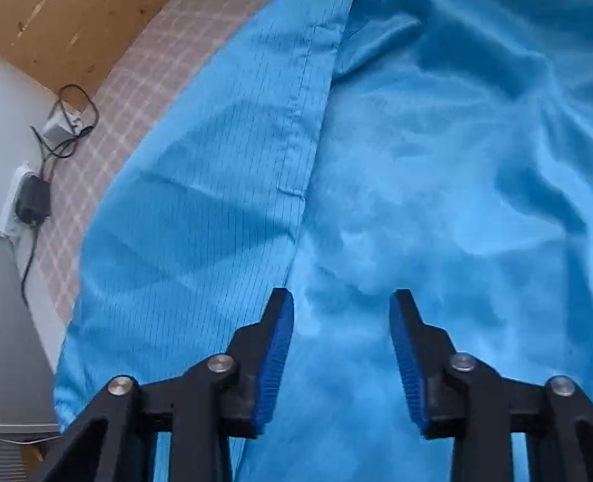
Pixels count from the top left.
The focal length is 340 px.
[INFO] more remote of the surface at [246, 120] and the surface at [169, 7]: surface at [169, 7]
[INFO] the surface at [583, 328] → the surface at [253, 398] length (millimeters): 179
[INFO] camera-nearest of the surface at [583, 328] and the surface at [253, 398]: surface at [253, 398]
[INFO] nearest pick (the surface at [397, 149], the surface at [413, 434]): surface at [413, 434]
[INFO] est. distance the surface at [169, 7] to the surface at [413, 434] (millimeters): 613
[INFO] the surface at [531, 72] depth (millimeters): 176
